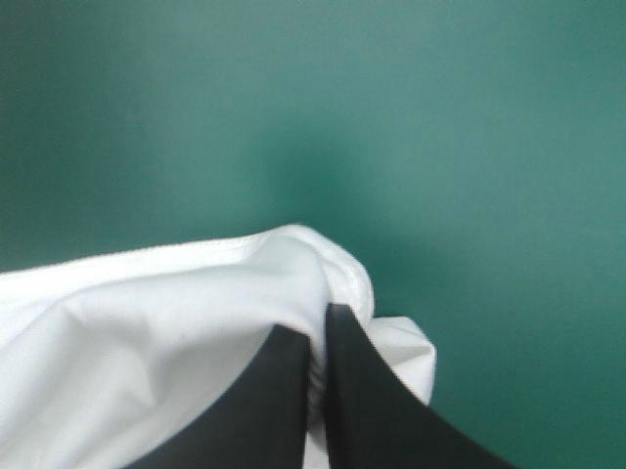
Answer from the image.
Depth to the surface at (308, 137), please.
About 16.5 centimetres
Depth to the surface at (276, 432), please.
About 6.8 centimetres
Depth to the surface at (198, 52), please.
About 16.2 centimetres
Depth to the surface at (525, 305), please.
About 17.1 centimetres
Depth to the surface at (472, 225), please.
About 16.8 centimetres
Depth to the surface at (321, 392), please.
About 10.9 centimetres
